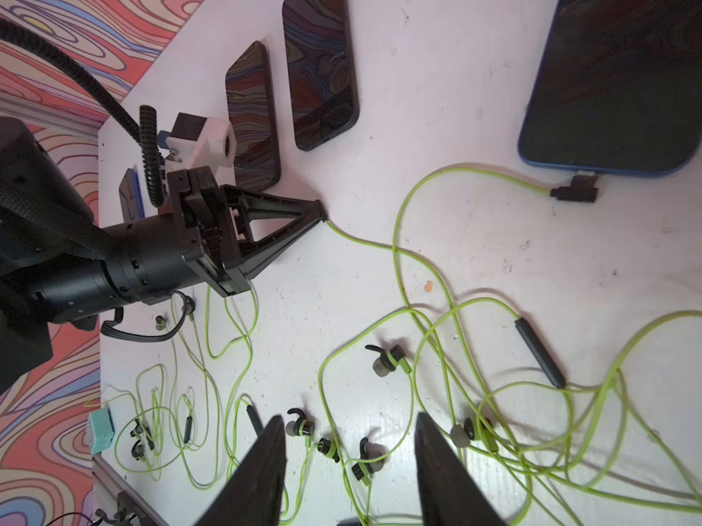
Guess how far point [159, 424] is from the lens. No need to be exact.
approximately 475mm
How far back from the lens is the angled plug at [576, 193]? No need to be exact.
approximately 156mm
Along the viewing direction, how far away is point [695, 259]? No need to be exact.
approximately 135mm
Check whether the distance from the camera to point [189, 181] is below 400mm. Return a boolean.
true
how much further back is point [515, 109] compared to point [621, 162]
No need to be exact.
approximately 35mm
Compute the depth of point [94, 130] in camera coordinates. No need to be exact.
approximately 735mm
